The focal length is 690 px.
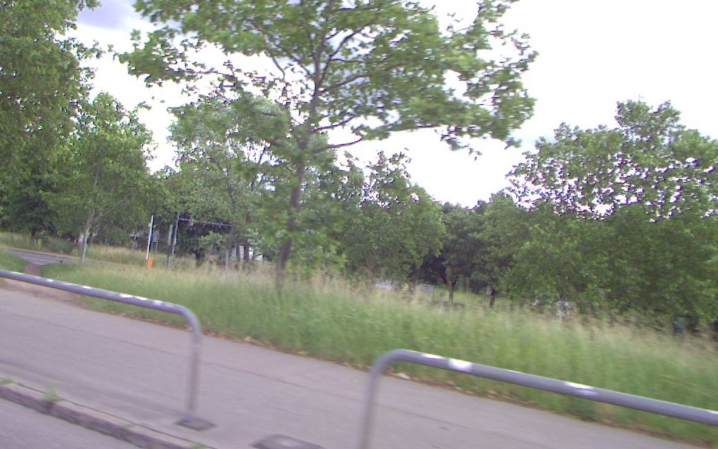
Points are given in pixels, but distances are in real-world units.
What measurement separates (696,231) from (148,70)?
107 ft

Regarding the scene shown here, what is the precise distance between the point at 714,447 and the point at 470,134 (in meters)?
7.40

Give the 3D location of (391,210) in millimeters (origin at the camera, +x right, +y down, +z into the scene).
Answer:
(2297, -1015, 54758)

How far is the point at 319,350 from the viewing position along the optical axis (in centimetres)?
946

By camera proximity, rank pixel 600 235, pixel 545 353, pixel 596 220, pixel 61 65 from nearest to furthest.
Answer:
pixel 545 353
pixel 61 65
pixel 600 235
pixel 596 220

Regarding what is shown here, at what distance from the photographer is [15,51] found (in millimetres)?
17707

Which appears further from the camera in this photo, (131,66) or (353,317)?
(131,66)

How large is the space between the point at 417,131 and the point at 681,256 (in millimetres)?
29431

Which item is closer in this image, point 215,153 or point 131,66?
point 131,66

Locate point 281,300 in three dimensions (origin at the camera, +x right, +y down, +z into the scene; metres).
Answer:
(-1.31, 1.22, 11.53)

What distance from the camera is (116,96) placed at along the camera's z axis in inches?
1737

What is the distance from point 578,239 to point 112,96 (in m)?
29.7

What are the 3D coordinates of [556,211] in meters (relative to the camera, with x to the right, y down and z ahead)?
(11.20, -0.67, 42.58)

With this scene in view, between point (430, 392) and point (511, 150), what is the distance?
20.3ft

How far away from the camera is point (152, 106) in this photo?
11223mm

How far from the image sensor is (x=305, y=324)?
10.1 metres

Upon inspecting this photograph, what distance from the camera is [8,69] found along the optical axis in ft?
70.2

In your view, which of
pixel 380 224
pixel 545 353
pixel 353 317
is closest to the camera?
pixel 545 353

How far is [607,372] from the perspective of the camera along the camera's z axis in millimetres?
8740

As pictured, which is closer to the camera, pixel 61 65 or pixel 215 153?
pixel 61 65

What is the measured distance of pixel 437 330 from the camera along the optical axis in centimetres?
1016

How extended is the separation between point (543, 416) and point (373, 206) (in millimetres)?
47823

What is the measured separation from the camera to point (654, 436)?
24.8 feet
